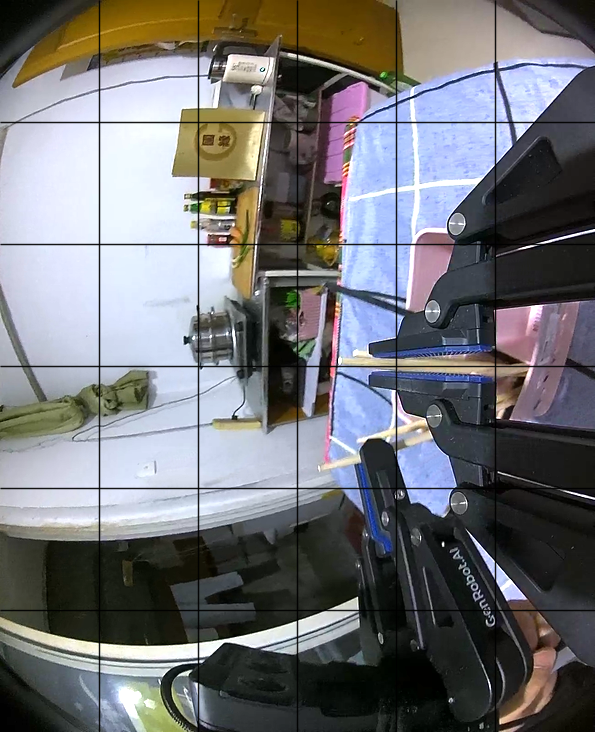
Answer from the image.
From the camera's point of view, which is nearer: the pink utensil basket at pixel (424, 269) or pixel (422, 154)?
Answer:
the pink utensil basket at pixel (424, 269)
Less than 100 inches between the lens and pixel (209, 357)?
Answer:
yes
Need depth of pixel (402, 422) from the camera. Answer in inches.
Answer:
16.3 inches
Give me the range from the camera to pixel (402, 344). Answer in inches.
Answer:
3.7 inches
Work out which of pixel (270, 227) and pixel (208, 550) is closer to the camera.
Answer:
pixel (270, 227)
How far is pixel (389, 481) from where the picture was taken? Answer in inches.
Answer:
4.9 inches
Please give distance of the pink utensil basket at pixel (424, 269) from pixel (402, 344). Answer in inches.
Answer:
5.1 inches
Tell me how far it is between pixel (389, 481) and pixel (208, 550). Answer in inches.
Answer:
128.4 inches
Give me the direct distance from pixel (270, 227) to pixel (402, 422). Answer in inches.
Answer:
46.6 inches
